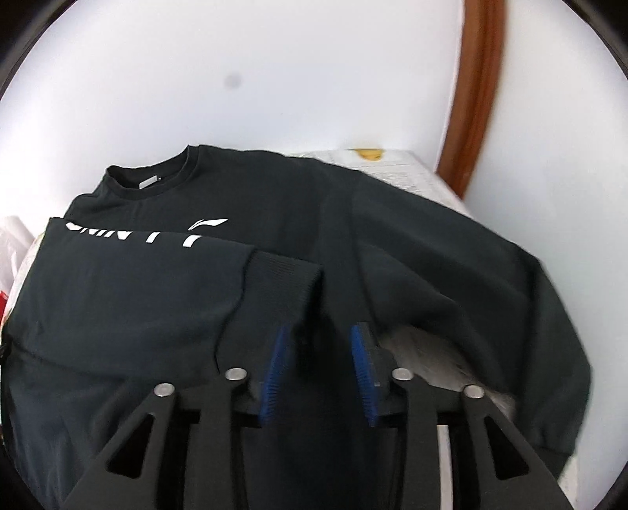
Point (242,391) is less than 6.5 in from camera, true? Yes
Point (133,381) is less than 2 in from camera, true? No
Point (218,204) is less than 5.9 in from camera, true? No
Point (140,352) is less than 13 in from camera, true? Yes
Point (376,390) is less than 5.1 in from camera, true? Yes
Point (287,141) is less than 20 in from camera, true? Yes
